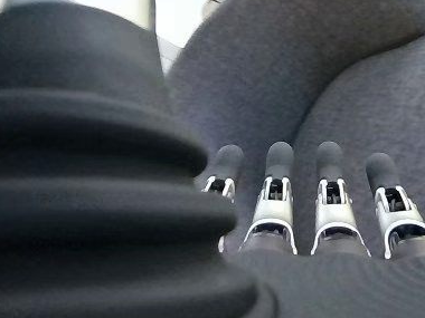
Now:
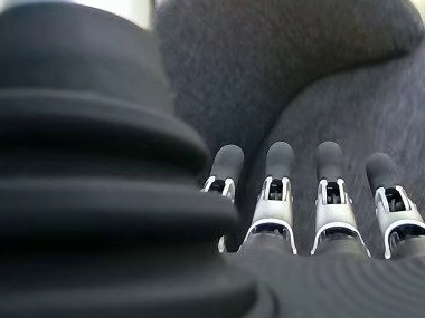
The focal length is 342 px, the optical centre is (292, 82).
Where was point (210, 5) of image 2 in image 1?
[260, 3]
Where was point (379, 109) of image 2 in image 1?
[401, 78]
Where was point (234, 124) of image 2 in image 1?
[277, 106]
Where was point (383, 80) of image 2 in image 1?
[405, 56]
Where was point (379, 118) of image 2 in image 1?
[401, 85]
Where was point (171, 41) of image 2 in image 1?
[227, 36]
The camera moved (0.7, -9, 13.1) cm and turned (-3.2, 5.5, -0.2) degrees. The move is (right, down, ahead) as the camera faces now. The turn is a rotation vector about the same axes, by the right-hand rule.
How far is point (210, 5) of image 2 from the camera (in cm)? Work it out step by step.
Same point in image 1: (260, 3)
Lens distortion: small
Corrected for the turn = (260, 3) rotated by (3.2, -5.5, 0.2) degrees = (226, -19)
Disparity in y = -19 − 5 = -24 px
Pixels from centre = -19 − 82 = -101 px
Depth = (focal length × move down − pixels from centre × move ahead) / disparity = (342 × (-9) − (-101) × 13.1) / (-24) = (-3078 − (-1323.1)) / (-24) = -1754.9 / (-24) = 73.1 cm
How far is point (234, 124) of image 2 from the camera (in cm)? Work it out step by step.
Same point in image 1: (277, 106)
Lens distortion: small
Corrected for the turn = (277, 106) rotated by (3.2, -5.5, 0.2) degrees = (244, 87)
Disparity in y = 87 − 124 = -37 px
Pixels from centre = 87 − 82 = 5 px
Depth = (focal length × move down − pixels from centre × move ahead) / disparity = (342 × (-9) − 5 × 13.1) / (-37) = (-3078 − 65.5) / (-37) = -3143.5 / (-37) = 85.0 cm
